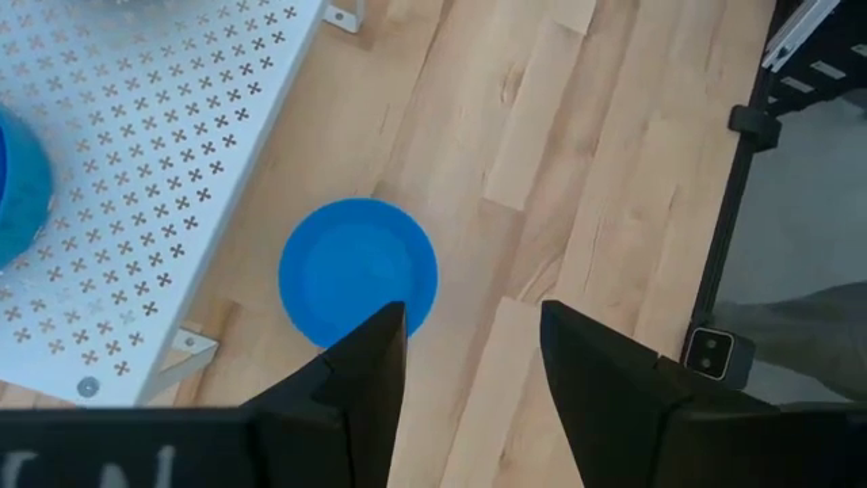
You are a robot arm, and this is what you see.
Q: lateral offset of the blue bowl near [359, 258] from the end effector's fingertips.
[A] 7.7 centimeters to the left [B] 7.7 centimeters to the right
[A]
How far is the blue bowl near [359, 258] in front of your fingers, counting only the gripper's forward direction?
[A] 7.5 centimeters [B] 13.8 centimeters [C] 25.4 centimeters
[C]
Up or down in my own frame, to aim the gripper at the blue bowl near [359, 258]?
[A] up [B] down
[B]
